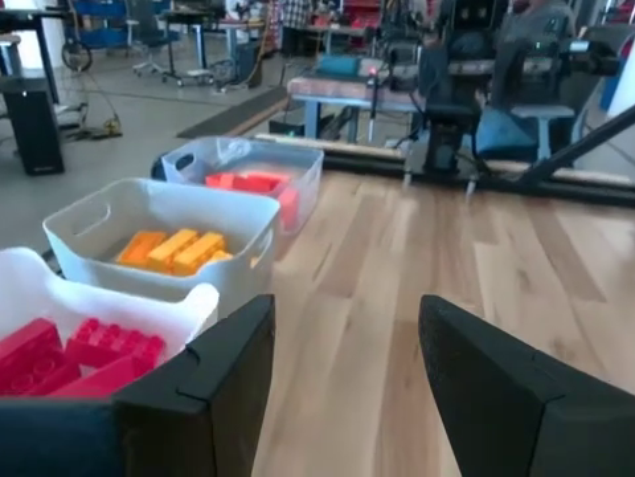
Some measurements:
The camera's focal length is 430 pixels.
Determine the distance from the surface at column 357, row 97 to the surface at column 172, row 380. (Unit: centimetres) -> 183.6
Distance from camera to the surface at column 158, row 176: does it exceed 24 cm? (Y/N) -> Y
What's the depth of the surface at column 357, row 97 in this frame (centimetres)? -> 178.5
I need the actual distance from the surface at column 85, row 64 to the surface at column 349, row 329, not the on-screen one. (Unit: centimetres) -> 493.3
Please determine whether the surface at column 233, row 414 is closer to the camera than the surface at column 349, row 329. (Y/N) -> Y
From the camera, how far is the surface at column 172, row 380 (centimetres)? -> 6.3
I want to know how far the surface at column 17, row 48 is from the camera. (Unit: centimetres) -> 333.2
